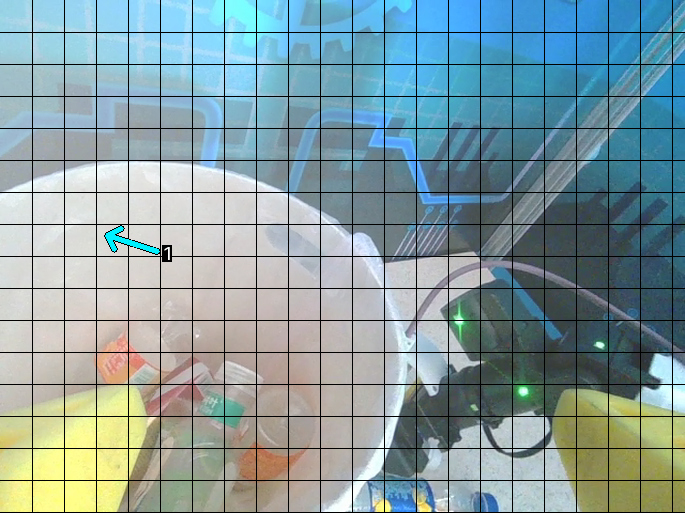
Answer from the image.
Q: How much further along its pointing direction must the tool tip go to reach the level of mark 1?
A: 0.219 meters.
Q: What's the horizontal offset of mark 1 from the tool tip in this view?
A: 0.186 meters to the left.
